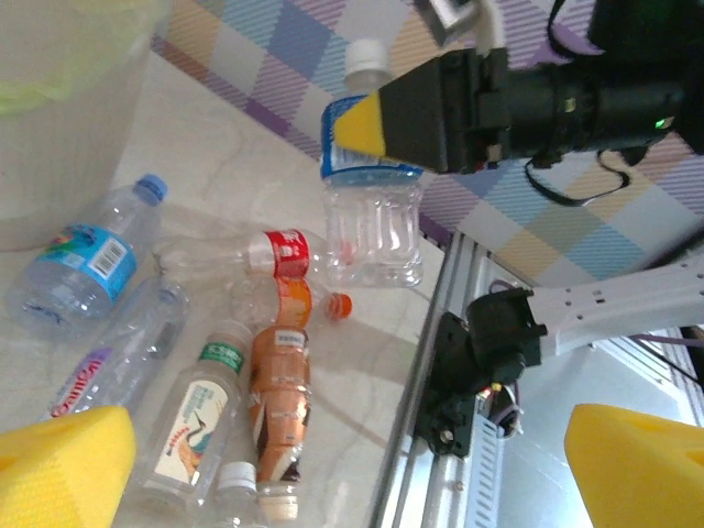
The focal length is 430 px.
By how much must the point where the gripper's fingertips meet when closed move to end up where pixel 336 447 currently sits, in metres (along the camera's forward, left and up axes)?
(0.337, 0.010, -0.146)

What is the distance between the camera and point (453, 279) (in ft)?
2.269

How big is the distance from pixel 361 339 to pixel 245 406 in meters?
0.172

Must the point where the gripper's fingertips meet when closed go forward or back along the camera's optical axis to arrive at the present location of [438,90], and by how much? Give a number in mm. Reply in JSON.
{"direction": "forward", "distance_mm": 129}

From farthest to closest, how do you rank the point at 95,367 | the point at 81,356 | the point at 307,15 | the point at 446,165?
the point at 307,15 → the point at 81,356 → the point at 95,367 → the point at 446,165

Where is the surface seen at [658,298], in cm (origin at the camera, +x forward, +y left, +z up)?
(40.9, -29.9, -3.2)

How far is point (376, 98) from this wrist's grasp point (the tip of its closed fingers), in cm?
18.4

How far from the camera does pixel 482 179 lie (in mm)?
721

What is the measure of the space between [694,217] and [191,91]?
2.622 feet

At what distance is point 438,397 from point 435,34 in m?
0.393

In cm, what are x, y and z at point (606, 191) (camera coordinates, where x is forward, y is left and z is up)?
(66.9, -40.8, 11.5)

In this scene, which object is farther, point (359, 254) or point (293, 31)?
point (293, 31)

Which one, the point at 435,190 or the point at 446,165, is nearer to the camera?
the point at 446,165

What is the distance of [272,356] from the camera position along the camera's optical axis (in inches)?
15.54

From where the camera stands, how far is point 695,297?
1.297 ft

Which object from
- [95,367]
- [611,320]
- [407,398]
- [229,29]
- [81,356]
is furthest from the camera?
[229,29]

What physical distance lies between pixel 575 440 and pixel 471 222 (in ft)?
2.343

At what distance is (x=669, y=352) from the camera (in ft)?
2.797

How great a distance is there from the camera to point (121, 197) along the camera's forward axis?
0.454 metres

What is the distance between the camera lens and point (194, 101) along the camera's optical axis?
0.660 meters

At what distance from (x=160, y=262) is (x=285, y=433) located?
20.1 cm

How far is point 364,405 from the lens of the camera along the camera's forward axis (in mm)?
474

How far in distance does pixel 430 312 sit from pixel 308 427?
0.265m

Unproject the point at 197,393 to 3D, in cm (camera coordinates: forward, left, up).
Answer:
(34.1, 11.7, -10.1)

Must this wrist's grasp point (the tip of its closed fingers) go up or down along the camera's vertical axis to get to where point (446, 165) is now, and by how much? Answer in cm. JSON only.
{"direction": "up", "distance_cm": 8.8}

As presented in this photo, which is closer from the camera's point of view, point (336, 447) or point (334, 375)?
point (336, 447)

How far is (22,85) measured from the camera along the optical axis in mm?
269
